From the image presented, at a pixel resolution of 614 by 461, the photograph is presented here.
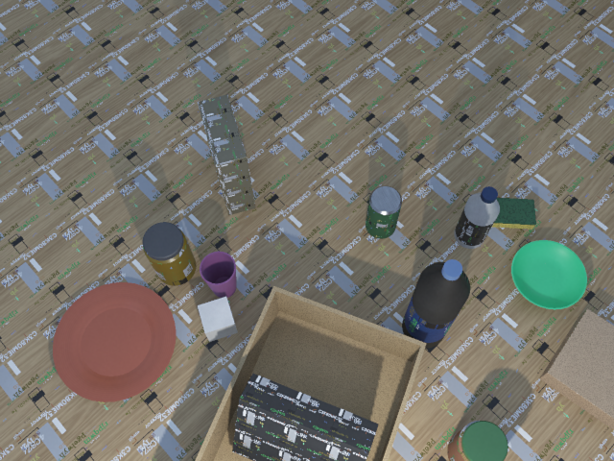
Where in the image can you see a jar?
(479, 443)

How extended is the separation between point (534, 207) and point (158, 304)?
0.818 m

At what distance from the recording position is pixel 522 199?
1.413m

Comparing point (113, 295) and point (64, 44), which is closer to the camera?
point (113, 295)

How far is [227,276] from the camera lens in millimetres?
1364

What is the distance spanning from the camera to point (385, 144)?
150.8cm

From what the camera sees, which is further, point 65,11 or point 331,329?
point 65,11

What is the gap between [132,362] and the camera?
50.86 inches

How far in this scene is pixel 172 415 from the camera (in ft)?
4.104

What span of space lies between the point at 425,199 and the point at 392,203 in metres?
0.168

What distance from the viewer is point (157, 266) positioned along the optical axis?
49.95 inches

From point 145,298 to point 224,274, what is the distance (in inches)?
6.64

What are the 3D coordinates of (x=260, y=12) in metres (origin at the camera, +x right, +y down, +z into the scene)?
(-0.120, -0.559, 1.685)

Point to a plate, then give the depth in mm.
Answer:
(114, 342), 1310 mm

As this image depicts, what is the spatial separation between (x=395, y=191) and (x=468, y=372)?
382 mm

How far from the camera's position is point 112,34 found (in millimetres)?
1661

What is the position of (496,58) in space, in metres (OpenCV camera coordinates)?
(0.466, -0.424, 1.612)

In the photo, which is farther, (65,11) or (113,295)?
(65,11)

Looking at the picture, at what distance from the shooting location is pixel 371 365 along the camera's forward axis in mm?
1284
